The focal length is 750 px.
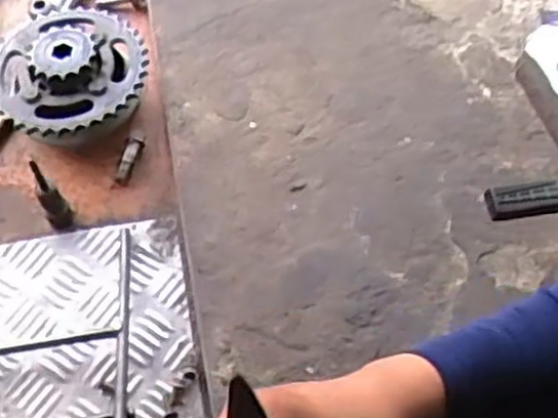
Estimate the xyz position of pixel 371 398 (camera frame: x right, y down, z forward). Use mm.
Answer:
(48, 99, 391)

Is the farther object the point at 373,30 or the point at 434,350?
the point at 373,30

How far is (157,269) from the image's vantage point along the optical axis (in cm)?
60.6

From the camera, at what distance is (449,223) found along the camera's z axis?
1.095 meters

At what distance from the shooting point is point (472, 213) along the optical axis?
1.105 m

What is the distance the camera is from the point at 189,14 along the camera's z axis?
4.306ft

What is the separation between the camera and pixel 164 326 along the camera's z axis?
583 millimetres

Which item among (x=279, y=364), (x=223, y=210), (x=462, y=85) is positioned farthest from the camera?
(x=462, y=85)

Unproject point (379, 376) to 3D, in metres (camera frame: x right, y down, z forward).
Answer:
(0.054, 0.091, 0.407)

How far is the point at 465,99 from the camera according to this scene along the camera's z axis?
1.209m

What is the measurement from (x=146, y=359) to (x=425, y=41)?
0.891 m

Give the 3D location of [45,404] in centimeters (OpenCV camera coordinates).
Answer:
(-17.6, 14.7, 55.7)

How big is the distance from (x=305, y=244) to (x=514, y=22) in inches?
22.33

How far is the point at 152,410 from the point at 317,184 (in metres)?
0.632

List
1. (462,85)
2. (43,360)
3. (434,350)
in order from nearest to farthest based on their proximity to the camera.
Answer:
(434,350)
(43,360)
(462,85)

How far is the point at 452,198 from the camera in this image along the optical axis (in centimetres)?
111.9

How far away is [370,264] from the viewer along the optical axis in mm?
1061

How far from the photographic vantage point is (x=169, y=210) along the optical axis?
63.8 cm

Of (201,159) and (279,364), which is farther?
(201,159)

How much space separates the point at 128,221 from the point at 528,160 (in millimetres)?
738

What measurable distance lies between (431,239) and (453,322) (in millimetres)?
130

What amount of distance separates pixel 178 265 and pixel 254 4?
2.781 ft

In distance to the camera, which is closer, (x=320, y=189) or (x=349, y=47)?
(x=320, y=189)
